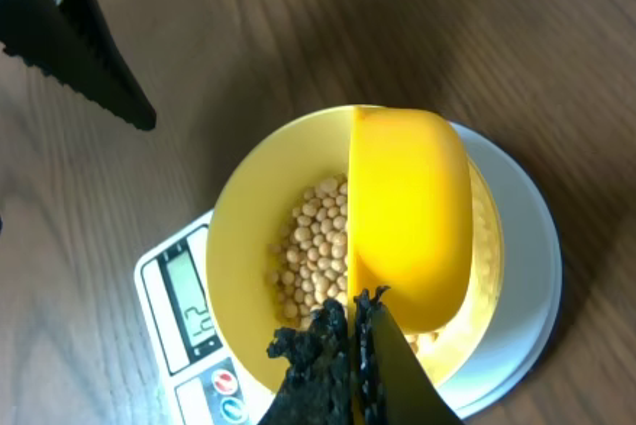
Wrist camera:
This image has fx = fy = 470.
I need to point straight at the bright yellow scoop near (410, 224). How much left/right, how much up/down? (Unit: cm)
1.8 cm right and 1.4 cm up, roughly.

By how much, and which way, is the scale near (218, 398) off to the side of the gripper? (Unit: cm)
6.2 cm left to line up with the scale near (218, 398).

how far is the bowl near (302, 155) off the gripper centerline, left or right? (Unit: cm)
1.7 cm left to line up with the bowl near (302, 155).

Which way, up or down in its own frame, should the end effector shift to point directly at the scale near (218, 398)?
In the gripper's frame, pointing straight at the scale near (218, 398) requires the gripper to move down.

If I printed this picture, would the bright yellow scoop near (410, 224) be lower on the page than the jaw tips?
No.

